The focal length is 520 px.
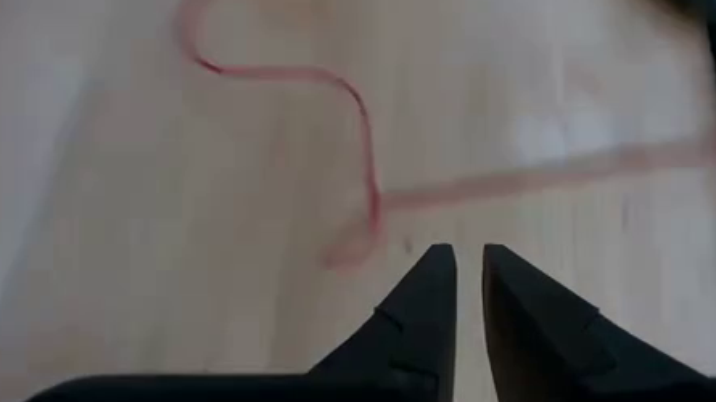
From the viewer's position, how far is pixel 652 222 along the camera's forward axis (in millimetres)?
346

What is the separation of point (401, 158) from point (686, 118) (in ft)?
0.983

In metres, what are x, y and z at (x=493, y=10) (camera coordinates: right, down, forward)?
(0.087, -0.123, 0.323)

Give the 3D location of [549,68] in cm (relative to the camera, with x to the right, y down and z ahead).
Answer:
(12.9, -9.0, 33.6)

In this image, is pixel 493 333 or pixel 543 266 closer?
pixel 493 333

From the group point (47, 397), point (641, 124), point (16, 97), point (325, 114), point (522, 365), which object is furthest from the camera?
point (641, 124)

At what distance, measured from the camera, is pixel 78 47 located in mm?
203

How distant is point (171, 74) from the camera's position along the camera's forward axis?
0.216 meters

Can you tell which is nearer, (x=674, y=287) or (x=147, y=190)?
(x=147, y=190)

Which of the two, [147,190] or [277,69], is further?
[277,69]

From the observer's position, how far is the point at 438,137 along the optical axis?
274 mm

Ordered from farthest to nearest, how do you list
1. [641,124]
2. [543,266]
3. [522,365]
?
[641,124], [543,266], [522,365]

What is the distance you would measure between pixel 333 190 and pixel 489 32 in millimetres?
159

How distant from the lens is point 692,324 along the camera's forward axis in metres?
0.338

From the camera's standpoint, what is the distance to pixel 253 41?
9.34 inches

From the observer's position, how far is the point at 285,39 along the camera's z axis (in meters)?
0.245

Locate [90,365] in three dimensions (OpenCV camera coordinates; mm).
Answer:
(-85, 53, 180)

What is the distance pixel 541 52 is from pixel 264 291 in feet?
0.798

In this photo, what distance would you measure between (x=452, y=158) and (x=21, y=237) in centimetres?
18.8

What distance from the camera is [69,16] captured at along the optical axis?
0.669ft

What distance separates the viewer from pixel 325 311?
0.221 meters

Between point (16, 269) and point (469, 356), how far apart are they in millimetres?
182

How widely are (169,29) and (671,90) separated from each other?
391 millimetres
